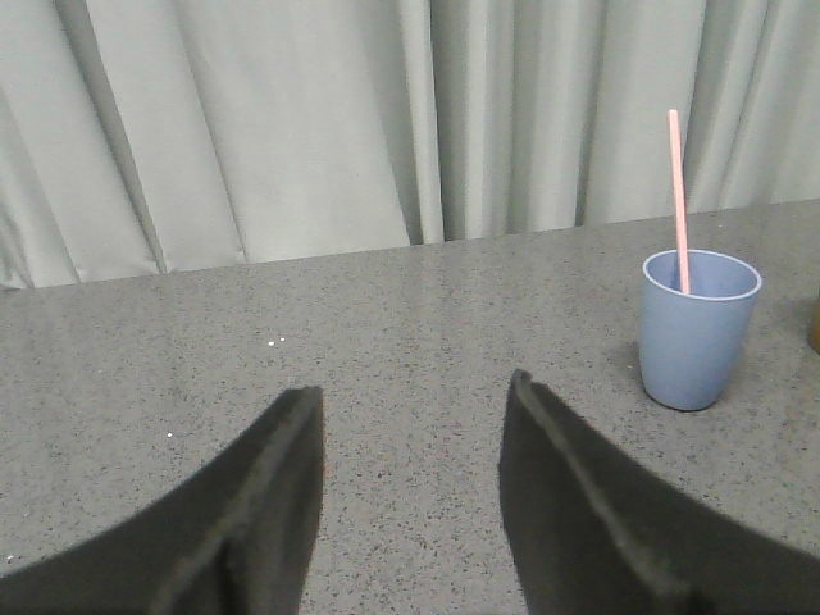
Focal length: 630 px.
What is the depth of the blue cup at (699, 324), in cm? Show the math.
True size ≈ 12.0 cm
Endpoints: (695, 409), (704, 249)
Apparent size = √((704 - 695)² + (409 - 249)²) = 160 px
Distance = focal length · true size / apparent size = 630 · 12.0 / 160 = 47.2 cm
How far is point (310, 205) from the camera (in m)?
0.727
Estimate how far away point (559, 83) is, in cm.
71.8
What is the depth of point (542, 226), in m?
0.803
